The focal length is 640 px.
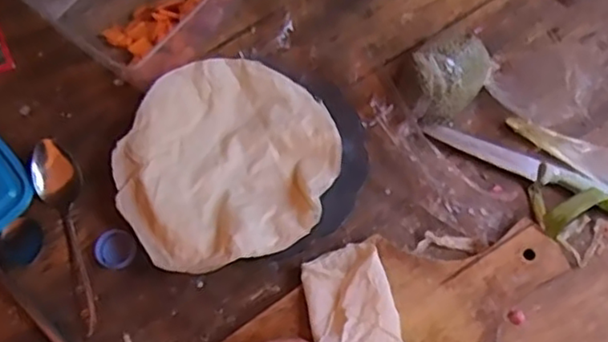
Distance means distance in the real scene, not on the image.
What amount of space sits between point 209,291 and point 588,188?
0.325 m

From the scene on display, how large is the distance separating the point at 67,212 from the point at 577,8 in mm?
503

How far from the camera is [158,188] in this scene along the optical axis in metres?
0.516

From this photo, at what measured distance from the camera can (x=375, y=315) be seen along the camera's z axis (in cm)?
48.0

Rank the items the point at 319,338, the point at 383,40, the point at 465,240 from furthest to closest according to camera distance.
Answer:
the point at 383,40, the point at 465,240, the point at 319,338

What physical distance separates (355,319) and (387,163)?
0.465 ft

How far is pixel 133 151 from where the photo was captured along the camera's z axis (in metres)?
0.528

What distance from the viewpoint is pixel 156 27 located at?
1.940ft

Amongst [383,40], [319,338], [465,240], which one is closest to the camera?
[319,338]

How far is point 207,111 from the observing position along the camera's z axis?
0.555 metres

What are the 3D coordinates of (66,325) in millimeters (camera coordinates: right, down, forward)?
(-193, 125, 515)

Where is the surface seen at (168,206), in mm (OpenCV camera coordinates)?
(-109, 29, 508)

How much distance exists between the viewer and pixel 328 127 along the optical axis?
1.797 feet

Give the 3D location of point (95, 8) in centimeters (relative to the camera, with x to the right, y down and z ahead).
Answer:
(-20.0, -15.5, 60.8)

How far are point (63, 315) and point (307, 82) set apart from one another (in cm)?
28.3

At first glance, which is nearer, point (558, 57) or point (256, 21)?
point (558, 57)

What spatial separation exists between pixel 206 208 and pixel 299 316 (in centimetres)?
11.6

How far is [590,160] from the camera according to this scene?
55.0cm

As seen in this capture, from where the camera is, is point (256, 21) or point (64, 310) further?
point (256, 21)

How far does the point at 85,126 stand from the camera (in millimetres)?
577

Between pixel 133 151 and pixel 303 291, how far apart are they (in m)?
0.181

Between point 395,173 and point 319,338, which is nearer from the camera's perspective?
point 319,338

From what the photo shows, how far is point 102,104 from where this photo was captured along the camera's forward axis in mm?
584
